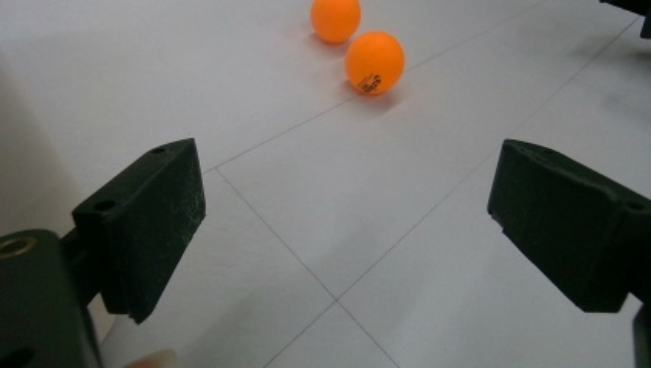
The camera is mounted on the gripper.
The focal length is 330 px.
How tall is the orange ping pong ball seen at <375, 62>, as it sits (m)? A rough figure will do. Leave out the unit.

0.04

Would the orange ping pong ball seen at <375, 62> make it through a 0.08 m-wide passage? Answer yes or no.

Yes

